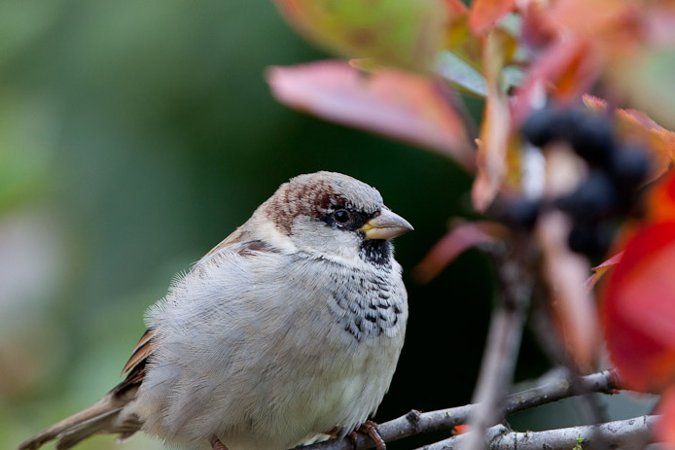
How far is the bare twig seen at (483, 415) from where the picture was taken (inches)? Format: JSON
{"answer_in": 15.5}

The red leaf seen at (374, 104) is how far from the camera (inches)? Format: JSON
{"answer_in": 15.7}

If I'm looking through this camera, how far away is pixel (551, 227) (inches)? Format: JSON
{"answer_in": 15.5}

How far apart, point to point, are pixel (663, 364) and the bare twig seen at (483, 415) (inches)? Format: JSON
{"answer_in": 2.1}

